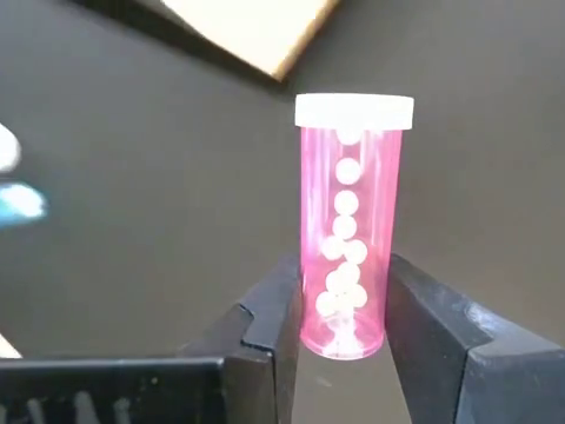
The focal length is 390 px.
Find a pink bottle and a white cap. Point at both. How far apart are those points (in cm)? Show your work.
Pink bottle: at (353, 124), depth ≈ 8.2 cm
White cap: at (379, 112), depth ≈ 8.1 cm
Gap in the image plane ≈ 0.6 cm
Depth gap = 8.2 - 8.1 = 0.1 cm
Total distance = sqrt(gap in the image plane^2 + depth gap^2) = sqrt(0.6^2 + 0.1^2) = 0.6 cm
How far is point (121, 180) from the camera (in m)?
0.27
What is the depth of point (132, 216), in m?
0.27
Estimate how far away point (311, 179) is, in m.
0.09
